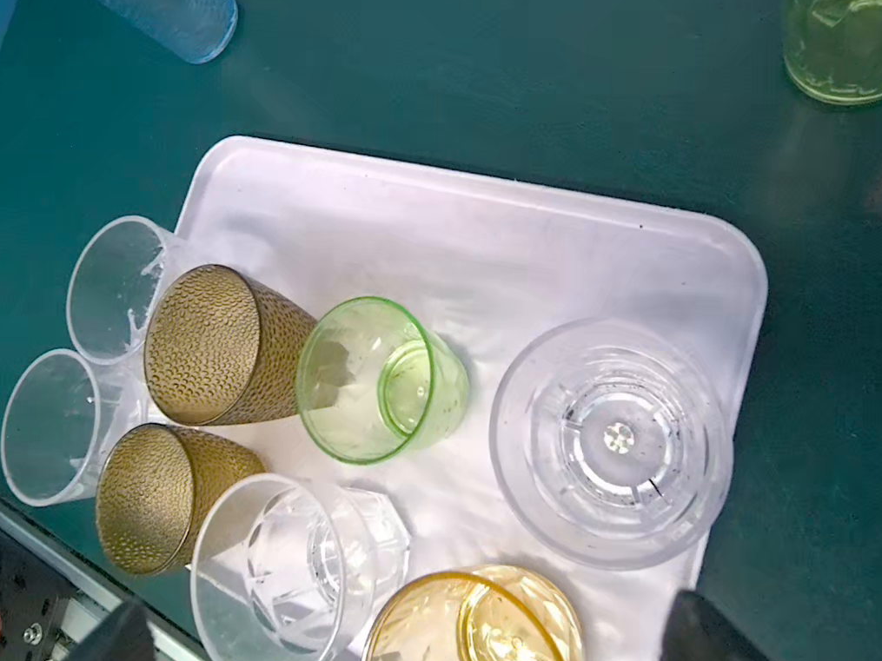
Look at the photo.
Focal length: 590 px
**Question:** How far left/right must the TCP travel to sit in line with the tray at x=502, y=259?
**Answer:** right by 2.6 in

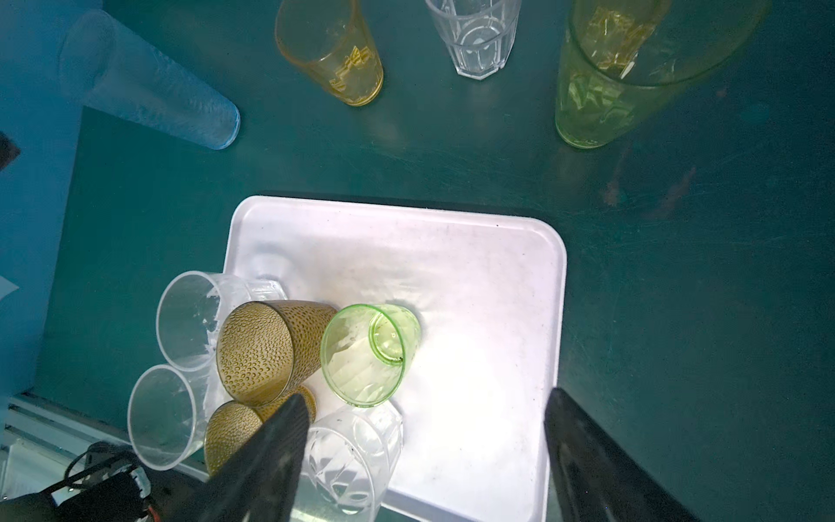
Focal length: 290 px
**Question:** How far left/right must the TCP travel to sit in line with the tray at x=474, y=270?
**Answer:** right by 2.2 in

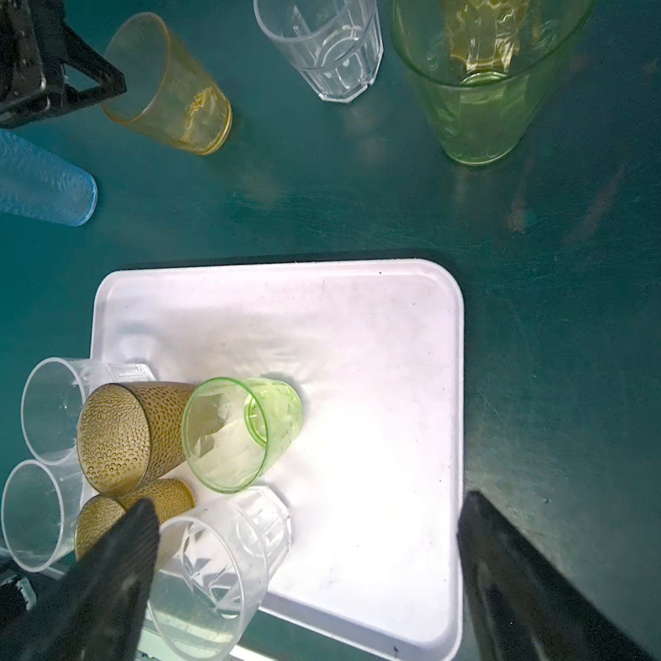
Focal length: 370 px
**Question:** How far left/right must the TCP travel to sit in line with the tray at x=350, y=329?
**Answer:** right by 1.8 in

